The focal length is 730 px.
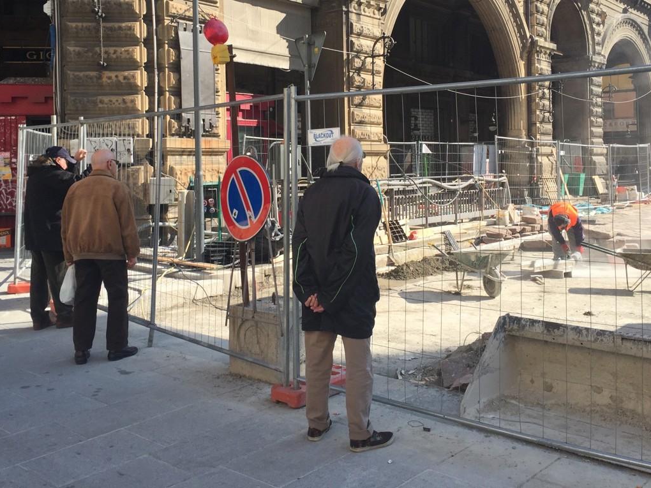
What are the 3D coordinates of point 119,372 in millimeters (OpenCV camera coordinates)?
(-1683, 1049, 5907)

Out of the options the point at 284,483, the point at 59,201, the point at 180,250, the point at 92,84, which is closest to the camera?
the point at 284,483

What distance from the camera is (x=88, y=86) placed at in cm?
1286

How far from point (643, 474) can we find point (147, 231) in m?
6.15

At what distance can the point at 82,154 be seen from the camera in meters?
7.99

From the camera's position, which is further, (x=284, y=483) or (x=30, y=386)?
(x=30, y=386)

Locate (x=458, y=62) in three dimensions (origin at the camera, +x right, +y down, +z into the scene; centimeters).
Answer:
(500, -682, 2747)

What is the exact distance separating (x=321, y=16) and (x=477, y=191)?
825cm

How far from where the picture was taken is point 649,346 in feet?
15.7

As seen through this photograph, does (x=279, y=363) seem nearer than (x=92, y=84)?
Yes

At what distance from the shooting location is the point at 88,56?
12.8 m

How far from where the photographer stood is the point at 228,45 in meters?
12.1

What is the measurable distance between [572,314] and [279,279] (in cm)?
399

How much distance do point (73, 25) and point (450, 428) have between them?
11.0 metres

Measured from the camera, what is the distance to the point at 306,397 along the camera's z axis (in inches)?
186

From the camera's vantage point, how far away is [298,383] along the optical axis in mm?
5087

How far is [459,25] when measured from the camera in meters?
27.3

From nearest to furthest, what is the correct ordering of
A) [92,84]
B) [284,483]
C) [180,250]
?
[284,483] < [180,250] < [92,84]

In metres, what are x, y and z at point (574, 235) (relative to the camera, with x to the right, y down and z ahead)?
(3.13, -0.10, 9.24)

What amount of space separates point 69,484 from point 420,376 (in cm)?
300

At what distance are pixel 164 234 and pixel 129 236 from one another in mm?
5086

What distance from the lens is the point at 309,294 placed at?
4241 mm
